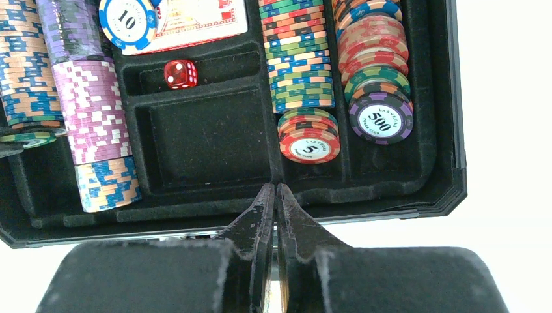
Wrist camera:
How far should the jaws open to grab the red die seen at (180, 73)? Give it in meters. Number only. 0.023
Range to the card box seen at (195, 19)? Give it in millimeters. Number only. 183
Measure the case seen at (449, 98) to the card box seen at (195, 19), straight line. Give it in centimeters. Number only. 16.1
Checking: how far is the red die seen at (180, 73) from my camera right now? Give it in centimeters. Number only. 19.0
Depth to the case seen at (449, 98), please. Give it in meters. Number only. 0.150
